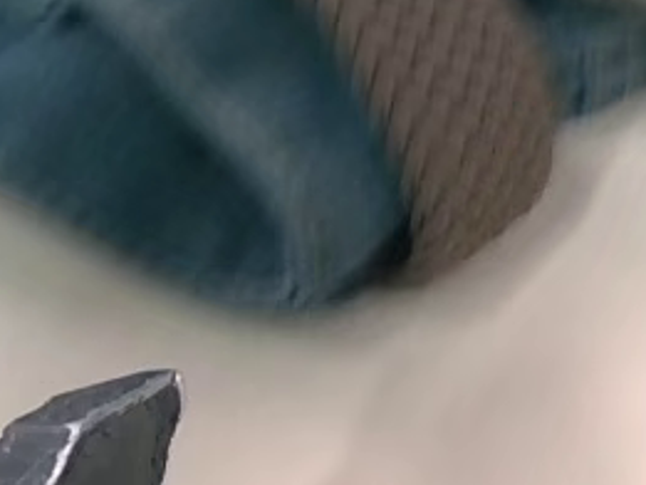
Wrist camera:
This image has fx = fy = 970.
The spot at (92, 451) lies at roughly 78 millimetres from the camera.
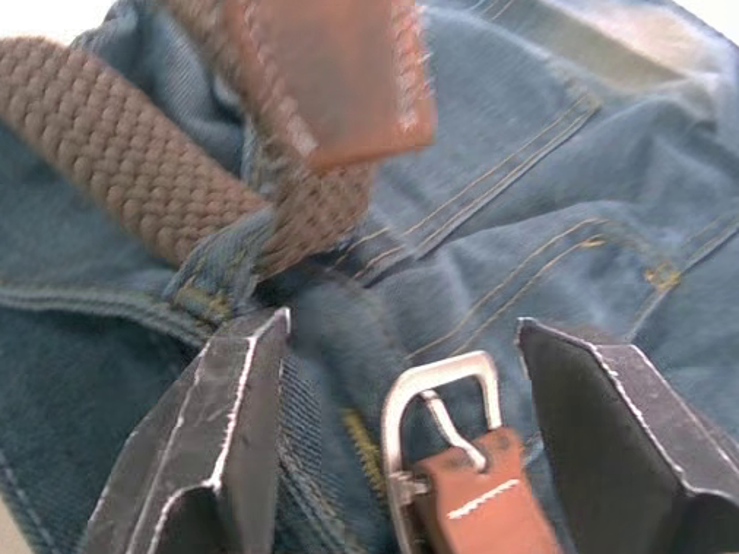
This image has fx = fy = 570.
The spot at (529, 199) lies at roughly 208 millimetres from the camera.
